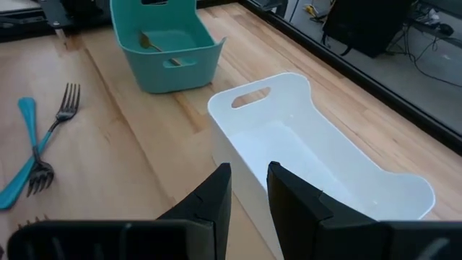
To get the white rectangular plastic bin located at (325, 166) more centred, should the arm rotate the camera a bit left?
no
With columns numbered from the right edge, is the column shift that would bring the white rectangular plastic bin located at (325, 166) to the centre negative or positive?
positive
